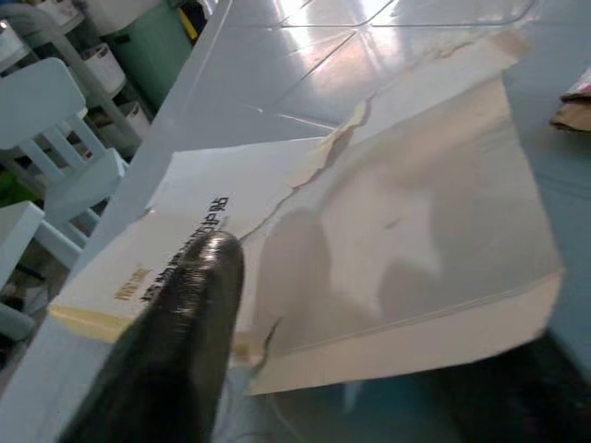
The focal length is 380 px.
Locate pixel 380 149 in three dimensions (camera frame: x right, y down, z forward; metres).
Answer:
(0.028, -0.024, 0.129)

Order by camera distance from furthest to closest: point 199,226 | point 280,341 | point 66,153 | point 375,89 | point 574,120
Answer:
point 66,153 → point 375,89 → point 199,226 → point 574,120 → point 280,341

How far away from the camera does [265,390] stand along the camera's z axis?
0.089 meters

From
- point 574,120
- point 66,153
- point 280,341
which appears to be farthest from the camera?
point 66,153

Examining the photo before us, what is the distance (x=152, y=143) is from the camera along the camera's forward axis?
250 mm

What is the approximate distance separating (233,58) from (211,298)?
0.290 metres

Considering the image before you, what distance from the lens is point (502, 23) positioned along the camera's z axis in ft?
0.665

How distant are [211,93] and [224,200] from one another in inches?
5.36

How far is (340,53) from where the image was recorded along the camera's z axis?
25.3cm

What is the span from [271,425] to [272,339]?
21mm

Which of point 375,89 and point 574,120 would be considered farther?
point 375,89

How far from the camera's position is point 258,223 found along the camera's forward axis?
0.459 feet

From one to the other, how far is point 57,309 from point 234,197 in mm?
83

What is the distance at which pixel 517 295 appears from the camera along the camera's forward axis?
0.225 feet

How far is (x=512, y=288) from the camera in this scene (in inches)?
2.79

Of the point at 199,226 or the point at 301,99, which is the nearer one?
the point at 199,226

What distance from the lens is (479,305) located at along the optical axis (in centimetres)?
7.1

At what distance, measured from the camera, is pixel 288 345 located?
3.65 inches

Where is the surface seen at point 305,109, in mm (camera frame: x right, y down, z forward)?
(3, -63, 213)

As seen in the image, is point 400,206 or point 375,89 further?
point 375,89

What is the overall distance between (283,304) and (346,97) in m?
0.143

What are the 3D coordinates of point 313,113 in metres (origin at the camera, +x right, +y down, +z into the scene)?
(0.008, -0.060, 0.207)

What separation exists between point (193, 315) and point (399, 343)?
0.041m
